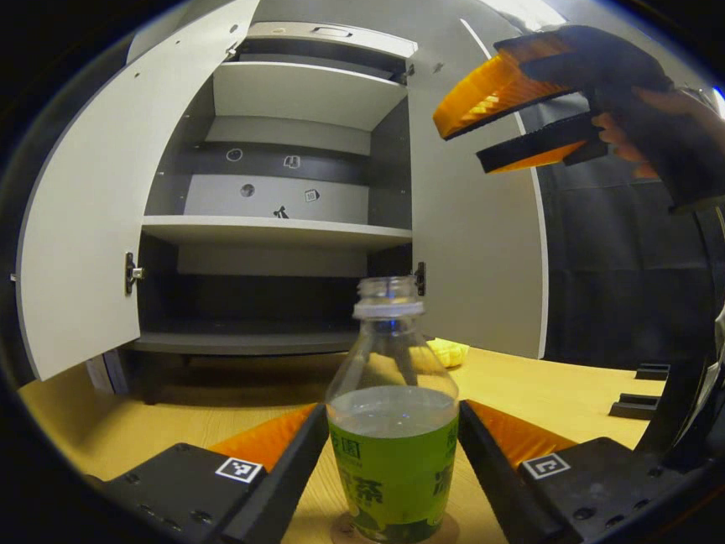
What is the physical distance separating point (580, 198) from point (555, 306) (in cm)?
50.2

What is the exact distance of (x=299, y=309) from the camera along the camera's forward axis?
25.11 inches

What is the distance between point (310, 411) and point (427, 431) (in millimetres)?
71

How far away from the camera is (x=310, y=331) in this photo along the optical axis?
1.559 feet

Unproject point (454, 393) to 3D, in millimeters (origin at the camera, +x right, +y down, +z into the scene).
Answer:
(40, 62, 104)

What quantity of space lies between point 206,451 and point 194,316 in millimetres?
604

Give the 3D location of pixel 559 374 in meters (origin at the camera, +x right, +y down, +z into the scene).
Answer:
(0.440, 0.264, 0.445)

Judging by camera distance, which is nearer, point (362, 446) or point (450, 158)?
point (362, 446)

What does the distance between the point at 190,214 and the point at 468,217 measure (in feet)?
2.053

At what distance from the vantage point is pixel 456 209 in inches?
14.29

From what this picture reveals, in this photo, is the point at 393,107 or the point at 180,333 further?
the point at 393,107

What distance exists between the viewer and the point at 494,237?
0.987 feet

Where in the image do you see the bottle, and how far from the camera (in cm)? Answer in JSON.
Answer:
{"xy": [393, 444], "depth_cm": 8.5}

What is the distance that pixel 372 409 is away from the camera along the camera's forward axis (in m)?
0.094

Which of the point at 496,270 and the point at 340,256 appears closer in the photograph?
the point at 496,270

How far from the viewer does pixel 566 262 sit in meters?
0.815

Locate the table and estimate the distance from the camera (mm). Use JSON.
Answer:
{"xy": [188, 410], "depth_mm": 321}

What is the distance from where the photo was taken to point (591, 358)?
27.47 inches

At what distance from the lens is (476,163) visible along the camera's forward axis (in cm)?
32.4
